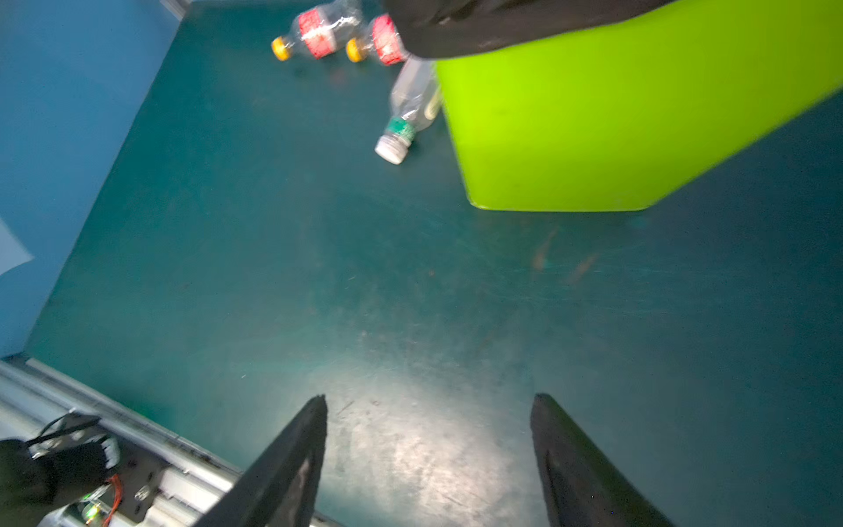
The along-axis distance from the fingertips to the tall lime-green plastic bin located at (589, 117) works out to 6.1 in.
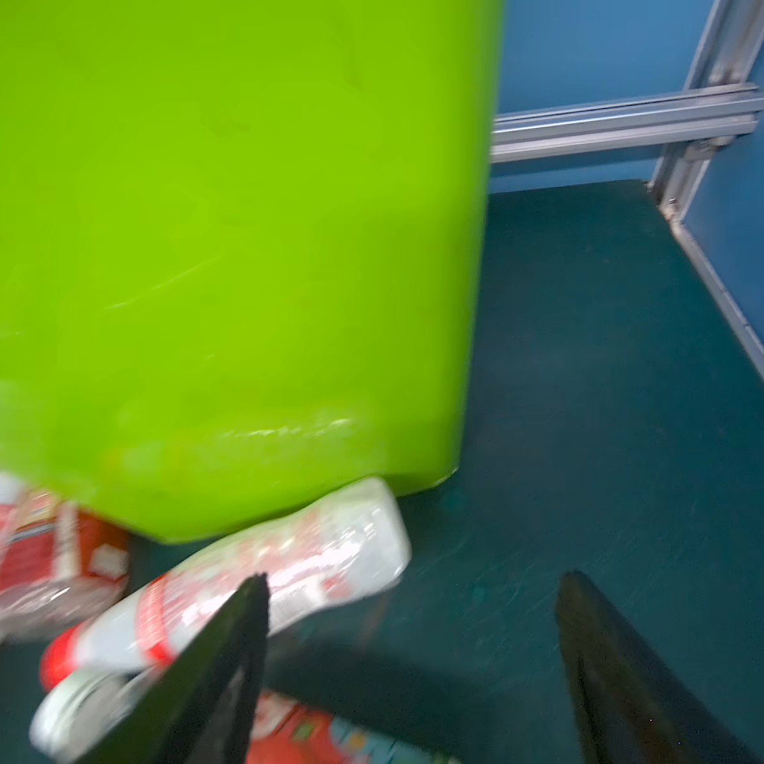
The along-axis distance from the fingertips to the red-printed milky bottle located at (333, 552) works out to 3.7 in.
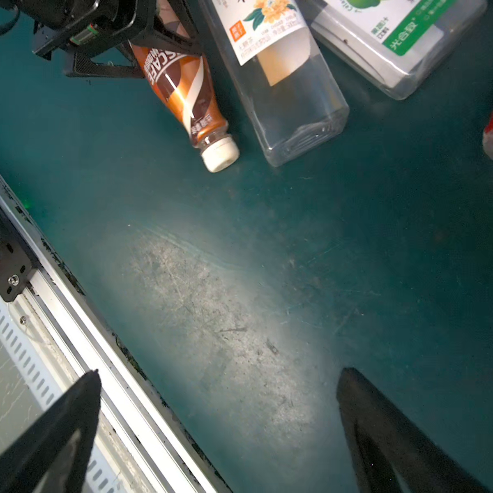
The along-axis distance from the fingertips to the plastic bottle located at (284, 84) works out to 6.9 in.
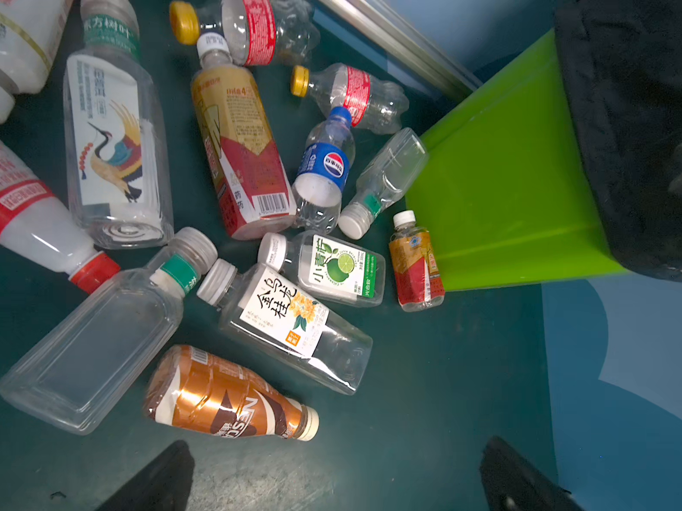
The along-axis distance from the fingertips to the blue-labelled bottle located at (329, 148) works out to 11.2 in.
